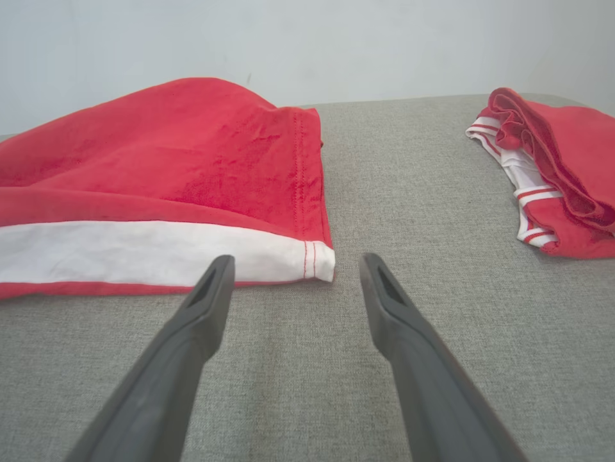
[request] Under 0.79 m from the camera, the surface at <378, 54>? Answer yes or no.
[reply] yes
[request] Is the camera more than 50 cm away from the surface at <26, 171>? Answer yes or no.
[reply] no
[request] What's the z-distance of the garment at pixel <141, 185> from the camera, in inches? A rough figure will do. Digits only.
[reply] 8
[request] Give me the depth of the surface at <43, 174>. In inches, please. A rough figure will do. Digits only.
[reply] 9
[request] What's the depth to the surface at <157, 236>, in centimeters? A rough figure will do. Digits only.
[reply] 19
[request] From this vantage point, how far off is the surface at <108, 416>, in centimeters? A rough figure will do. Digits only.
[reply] 6
